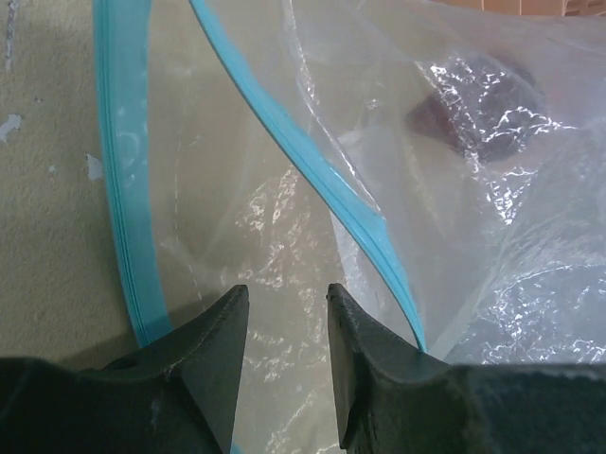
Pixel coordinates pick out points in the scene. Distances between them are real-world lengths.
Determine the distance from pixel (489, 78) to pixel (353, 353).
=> 23.2 centimeters
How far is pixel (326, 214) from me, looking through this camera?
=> 18.4 centimeters
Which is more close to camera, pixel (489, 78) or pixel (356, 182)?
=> Pixel (356, 182)
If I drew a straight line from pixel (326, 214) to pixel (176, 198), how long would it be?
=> 7.8 centimeters
